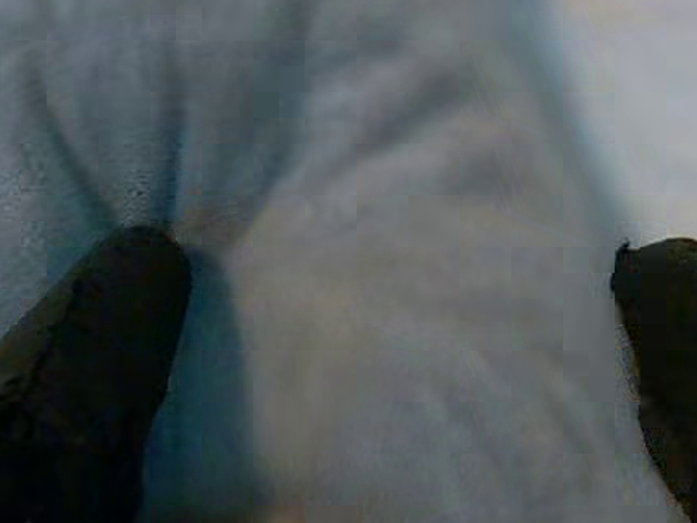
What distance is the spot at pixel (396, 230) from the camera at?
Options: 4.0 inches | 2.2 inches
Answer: 4.0 inches
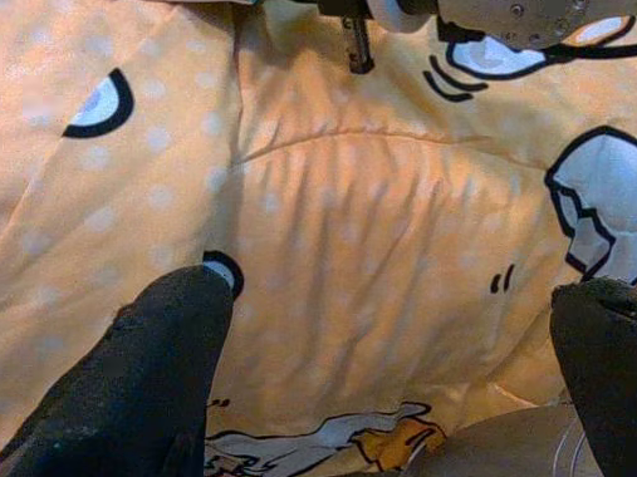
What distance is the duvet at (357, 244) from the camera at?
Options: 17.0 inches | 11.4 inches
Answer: 11.4 inches
